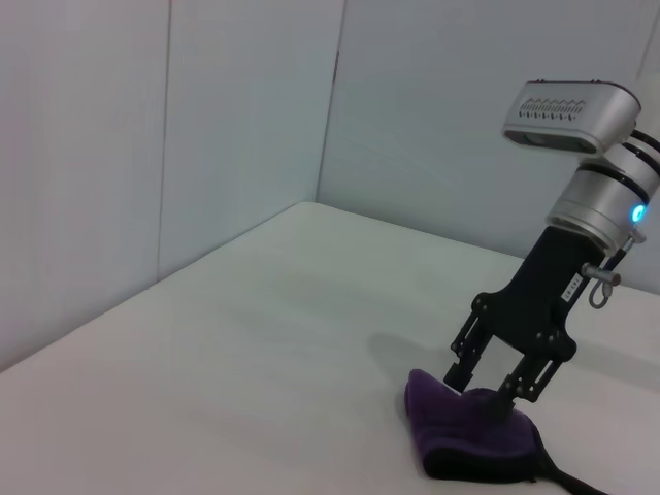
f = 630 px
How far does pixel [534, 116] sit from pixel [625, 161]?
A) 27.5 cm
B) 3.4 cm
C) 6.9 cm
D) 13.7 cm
C)
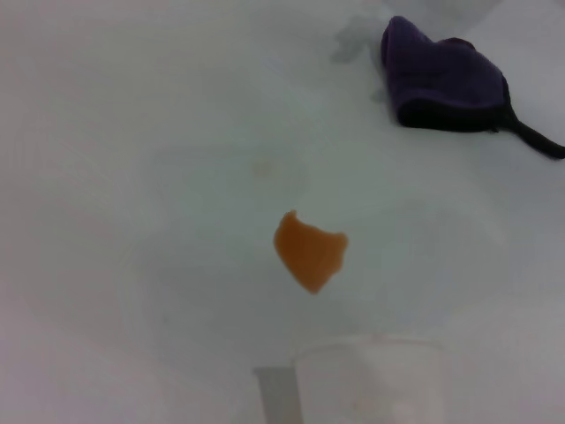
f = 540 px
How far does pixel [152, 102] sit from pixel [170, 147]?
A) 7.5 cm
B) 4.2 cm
B)
